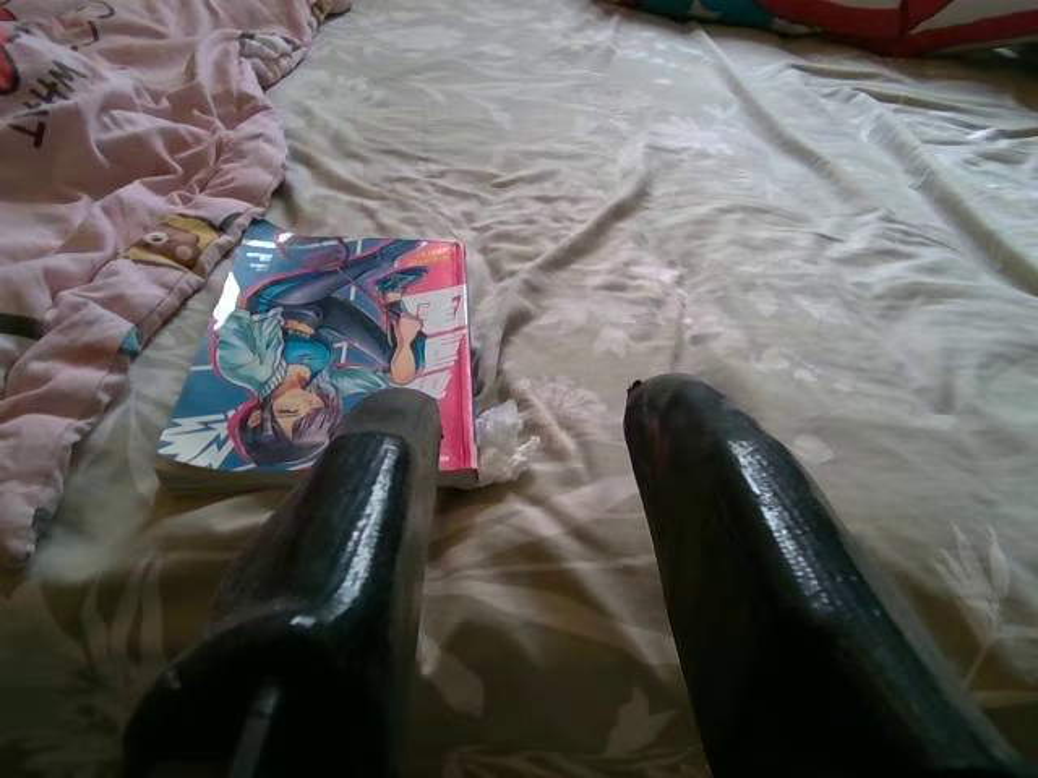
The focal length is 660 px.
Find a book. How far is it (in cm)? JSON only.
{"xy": [321, 323], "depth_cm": 37.4}
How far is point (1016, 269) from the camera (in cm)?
51.8
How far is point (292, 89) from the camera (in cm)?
64.7
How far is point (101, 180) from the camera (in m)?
0.448
